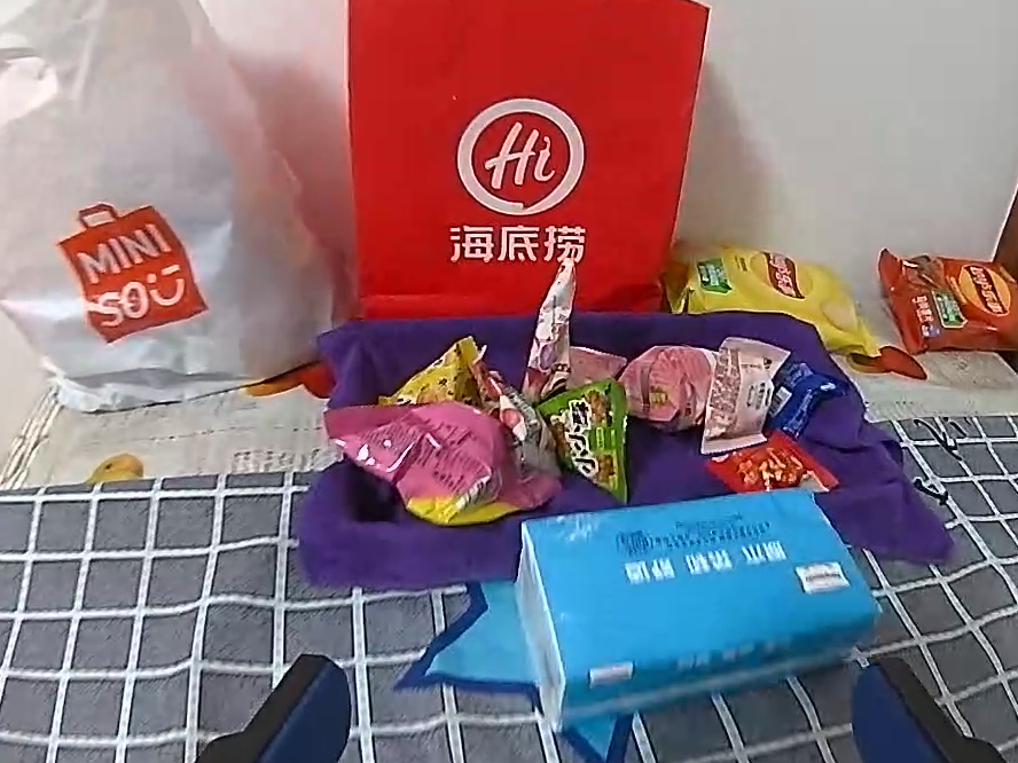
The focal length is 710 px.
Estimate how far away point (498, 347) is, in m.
0.502
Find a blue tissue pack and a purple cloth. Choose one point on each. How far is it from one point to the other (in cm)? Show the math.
Blue tissue pack: at (683, 597), depth: about 30.1 cm
Purple cloth: at (373, 548), depth: about 34.0 cm
Gap across the image: about 15.1 cm
Depth gap = 34.0 - 30.1 = 3.9 cm
Straight-line distance = sqrt(gap across the image^2 + depth gap^2) = sqrt(15.1^2 + 3.9^2) = 15.6 cm
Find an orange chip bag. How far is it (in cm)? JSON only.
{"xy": [958, 303], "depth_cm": 62.8}
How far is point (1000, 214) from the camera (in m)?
0.680
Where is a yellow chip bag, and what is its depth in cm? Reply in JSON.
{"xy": [784, 290], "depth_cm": 57.8}
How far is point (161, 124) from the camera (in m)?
0.308
